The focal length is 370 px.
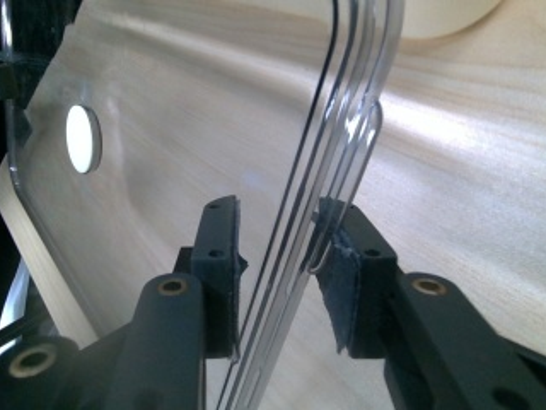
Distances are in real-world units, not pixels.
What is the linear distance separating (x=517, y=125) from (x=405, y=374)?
99 millimetres

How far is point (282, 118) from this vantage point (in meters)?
0.17

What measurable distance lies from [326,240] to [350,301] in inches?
0.73

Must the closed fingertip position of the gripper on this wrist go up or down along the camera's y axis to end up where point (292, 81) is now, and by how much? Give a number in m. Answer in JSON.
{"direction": "up", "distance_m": 0.065}

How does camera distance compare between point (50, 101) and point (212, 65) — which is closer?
point (212, 65)

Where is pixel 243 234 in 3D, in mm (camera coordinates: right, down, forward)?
(-14, 14, 171)

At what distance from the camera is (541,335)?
0.11 meters

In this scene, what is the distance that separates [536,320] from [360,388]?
0.06 metres

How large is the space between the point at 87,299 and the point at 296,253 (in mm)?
179

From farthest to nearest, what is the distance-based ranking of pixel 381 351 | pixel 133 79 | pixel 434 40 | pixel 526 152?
pixel 133 79
pixel 434 40
pixel 526 152
pixel 381 351

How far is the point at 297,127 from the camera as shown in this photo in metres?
0.17

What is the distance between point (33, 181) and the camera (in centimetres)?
29.5

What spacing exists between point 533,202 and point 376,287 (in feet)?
0.25

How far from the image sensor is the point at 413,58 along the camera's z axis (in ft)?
0.49

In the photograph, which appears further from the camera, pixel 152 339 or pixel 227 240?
pixel 227 240

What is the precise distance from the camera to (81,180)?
255 mm

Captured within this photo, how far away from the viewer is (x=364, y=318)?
0.249ft

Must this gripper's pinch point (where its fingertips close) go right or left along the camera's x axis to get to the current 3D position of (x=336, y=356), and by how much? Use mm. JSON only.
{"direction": "right", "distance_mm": 23}

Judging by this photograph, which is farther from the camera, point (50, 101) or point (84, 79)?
point (50, 101)

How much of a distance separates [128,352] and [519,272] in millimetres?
115

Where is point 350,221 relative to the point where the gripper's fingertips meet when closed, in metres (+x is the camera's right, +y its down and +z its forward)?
(0.018, -0.002, -0.021)

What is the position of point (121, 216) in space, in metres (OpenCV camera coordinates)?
(-0.093, 0.007, 0.221)

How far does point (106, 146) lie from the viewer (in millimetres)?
249

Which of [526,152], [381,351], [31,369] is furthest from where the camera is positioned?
[526,152]

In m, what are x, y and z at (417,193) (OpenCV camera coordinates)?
(0.051, -0.004, 0.137)

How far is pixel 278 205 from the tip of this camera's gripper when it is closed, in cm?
5.2

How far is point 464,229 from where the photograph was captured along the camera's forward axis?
127 mm
